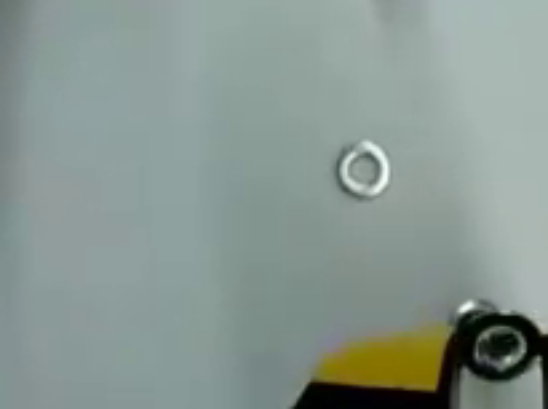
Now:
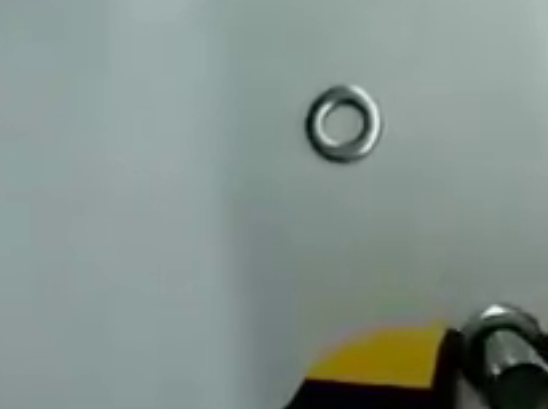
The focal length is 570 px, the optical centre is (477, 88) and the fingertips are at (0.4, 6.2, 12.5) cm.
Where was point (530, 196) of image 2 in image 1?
[518, 229]
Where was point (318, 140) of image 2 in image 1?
[343, 182]
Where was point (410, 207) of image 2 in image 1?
[415, 236]
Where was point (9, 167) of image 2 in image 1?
[65, 185]
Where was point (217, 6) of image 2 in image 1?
[258, 70]
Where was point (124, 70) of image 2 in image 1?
[175, 115]
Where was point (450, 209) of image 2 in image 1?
[442, 238]
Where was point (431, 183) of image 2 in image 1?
[434, 218]
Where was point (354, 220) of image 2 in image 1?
[367, 245]
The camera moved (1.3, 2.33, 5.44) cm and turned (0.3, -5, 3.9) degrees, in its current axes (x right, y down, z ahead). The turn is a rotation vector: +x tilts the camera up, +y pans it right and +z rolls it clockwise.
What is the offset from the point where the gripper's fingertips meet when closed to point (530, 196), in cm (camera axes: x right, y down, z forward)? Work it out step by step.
In image 1: (518, 229)
Lens distortion: too large to triangulate
Depth by eye: about 13.4 cm
Right of the camera = (x - centre x) * depth / focal length = (530 - 477) * 13.4 / 570 = 1.2 cm
Down from the camera = (y - centre y) * depth / focal length = (196 - 88) * 13.4 / 570 = 2.5 cm
From the fingertips = (right, down, depth) - fingertips = (1.2, 2.5, 13.4) - (0.4, 6.2, 12.5) = (0.8, -3.7, 0.9) cm
Between the fingers? no
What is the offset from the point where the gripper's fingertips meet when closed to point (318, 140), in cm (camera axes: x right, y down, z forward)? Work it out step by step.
In image 1: (343, 182)
Lens distortion: small
Corrected for the turn = (343, 182) rotated by (-0.3, 5, -3.9) degrees = (401, 191)
Disparity in x = 401 - 318 = 83 px
Pixels from centre = 401 - 477 = -76 px
Depth = (focal length * move right - pixels from centre * move ahead) / disparity = (570 * 1.3 - (-76) * 5.44) / 83 = (741 - (-413.44)) / 83 = 1154.44 / 83 = 13.9 cm
Right of the camera = (x - centre x) * depth / focal length = (318 - 477) * 13.9 / 570 = -3.9 cm
Down from the camera = (y - centre y) * depth / focal length = (140 - 88) * 13.9 / 570 = 1.3 cm
From the fingertips = (right, down, depth) - fingertips = (-3.9, 1.3, 13.9) - (0.4, 6.2, 12.5) = (-4.3, -4.9, 1.4) cm
Between the fingers? no
